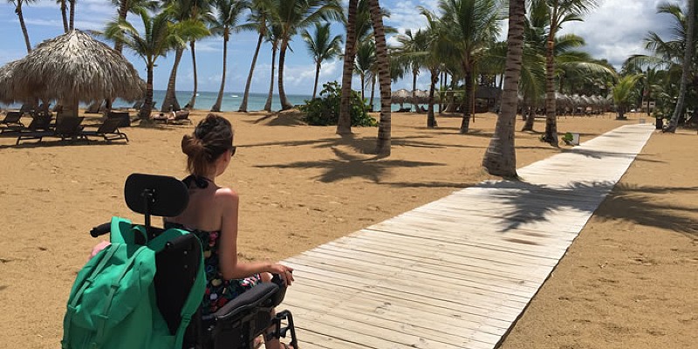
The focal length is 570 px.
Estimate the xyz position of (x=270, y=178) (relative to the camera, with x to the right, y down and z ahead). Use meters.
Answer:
(-1.43, 0.07, 10.38)

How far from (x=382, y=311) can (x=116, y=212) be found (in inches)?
177

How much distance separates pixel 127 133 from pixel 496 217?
14997 mm

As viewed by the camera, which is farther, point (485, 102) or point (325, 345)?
point (485, 102)

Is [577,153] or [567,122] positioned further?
[567,122]

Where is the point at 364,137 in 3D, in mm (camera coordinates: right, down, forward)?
(524, -1272, 19625)

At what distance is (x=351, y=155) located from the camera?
14148mm

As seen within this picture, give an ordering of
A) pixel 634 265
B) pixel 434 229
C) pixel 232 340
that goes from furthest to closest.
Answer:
pixel 434 229 > pixel 634 265 > pixel 232 340

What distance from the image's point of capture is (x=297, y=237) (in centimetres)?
604

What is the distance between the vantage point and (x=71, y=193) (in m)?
8.20

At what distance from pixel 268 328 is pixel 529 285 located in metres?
2.69

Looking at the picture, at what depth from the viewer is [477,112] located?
48.8 m

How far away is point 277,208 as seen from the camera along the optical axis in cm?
766

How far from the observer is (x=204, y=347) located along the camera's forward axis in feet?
7.06

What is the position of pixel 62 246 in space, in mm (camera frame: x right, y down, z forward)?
(-2679, 673, 5348)

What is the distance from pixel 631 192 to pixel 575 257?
16.0 feet

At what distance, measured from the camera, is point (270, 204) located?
26.1 feet

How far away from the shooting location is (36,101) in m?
22.7

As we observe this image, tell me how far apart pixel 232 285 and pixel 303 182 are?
754 centimetres

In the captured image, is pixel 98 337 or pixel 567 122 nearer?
pixel 98 337

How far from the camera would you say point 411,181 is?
33.7ft

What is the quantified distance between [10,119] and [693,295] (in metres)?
19.4

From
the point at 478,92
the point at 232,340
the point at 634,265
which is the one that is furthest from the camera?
the point at 478,92
